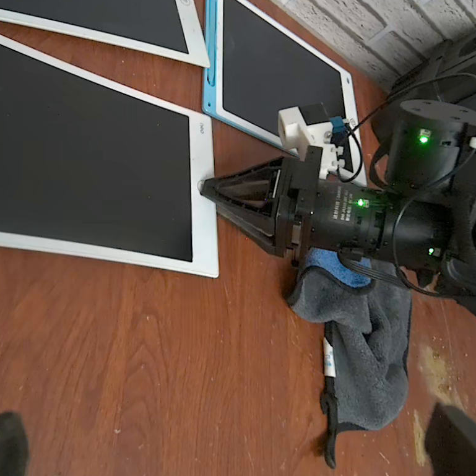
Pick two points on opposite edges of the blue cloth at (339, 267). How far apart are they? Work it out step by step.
Actual size ≈ 7.4 cm
Endpoints: (307, 254), (371, 281)
Apparent size = √((371 − 307)² + (281 − 254)²) = 69 px
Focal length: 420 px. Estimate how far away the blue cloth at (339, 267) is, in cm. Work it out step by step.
Distance = focal length × actual size / apparent size = 420 × 7.4 / 69 = 45.0 cm
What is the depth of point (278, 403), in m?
0.378
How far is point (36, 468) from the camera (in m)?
0.251
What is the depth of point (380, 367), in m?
0.421
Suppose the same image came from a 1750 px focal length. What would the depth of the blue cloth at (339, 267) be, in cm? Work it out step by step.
Distance = focal length × actual size / apparent size = 1750 × 7.4 / 69 = 187.7 cm
